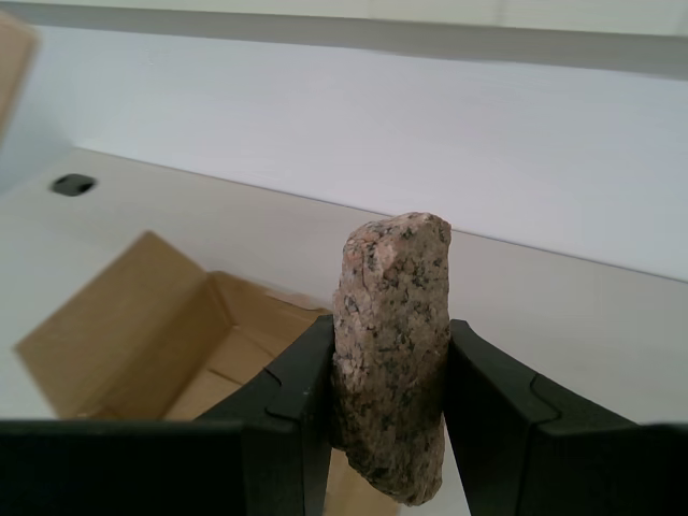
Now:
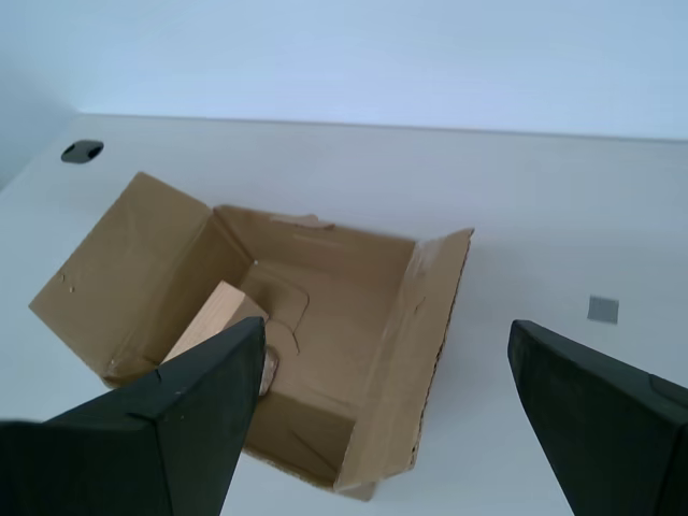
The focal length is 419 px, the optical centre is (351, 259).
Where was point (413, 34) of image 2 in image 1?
[412, 147]
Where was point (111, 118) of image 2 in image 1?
[109, 158]
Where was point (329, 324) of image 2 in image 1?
hidden
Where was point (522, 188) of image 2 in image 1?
[491, 295]
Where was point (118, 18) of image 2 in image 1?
[145, 79]
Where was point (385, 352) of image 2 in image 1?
hidden
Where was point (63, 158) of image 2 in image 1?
[52, 188]
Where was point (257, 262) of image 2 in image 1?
[238, 327]
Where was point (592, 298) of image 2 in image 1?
hidden
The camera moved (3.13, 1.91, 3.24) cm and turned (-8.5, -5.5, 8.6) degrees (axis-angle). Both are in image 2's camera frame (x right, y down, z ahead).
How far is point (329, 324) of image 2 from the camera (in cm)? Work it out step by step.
Match in image 1: hidden, so can't triangulate
Estimated depth ≈ 44.3 cm
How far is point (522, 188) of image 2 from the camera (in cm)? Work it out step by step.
Match in image 1: (491, 295)
Lens distortion: small
With the camera's turn undone = (491, 295) rotated by (8.5, 5.5, -8.6) degrees = (537, 208)
Disparity in y = 208 - 188 = 20 px
Pixels from centre = 208 - 259 = -51 px
Depth = (focal length × move down - pixels from centre × move ahead) / disparity = (419 × 1.91 - (-51) × 3.24) / 20 = (800.29 - (-165.24)) / 20 = 965.53 / 20 = 48.3 cm
